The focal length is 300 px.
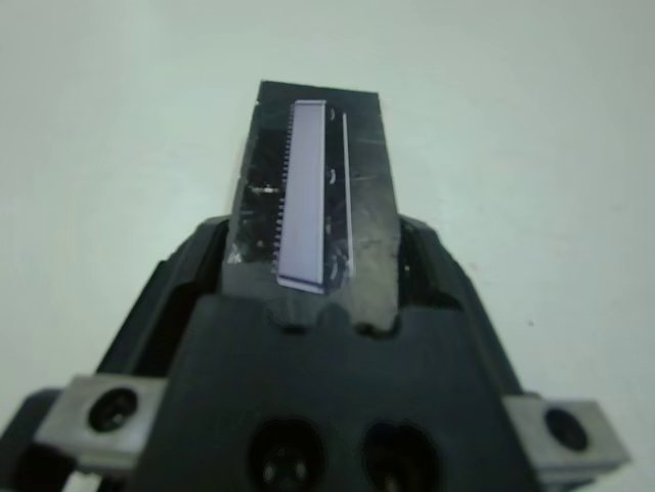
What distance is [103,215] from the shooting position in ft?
0.387

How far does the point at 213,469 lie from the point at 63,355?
0.277ft

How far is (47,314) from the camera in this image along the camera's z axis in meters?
0.096

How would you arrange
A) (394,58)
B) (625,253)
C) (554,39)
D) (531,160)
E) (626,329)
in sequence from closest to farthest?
(626,329)
(625,253)
(531,160)
(394,58)
(554,39)

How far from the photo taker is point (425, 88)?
0.187 m

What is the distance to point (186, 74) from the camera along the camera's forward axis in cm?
17.4

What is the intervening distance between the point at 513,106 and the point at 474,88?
0.026 metres

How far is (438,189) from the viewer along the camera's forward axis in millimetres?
139

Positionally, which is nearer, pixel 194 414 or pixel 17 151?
pixel 194 414

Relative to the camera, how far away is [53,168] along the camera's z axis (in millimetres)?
128

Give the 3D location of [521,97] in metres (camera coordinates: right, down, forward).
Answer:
(0.135, -0.097, 0.194)

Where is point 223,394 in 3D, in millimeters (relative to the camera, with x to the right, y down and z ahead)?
(-13, 21, 43)

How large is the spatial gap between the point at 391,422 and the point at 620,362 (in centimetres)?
11.7

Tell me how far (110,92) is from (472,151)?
194mm

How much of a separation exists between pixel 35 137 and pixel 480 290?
204 mm

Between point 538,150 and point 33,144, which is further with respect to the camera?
point 538,150

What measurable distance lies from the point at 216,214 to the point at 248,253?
4.5 centimetres

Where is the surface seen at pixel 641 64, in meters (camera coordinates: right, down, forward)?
(0.309, -0.173, 0.263)

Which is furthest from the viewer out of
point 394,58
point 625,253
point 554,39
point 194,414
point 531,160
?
point 554,39

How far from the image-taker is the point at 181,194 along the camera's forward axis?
5.01 inches

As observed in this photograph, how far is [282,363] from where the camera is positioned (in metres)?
0.047

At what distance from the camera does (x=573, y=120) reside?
7.37 inches

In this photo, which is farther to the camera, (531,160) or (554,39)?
(554,39)
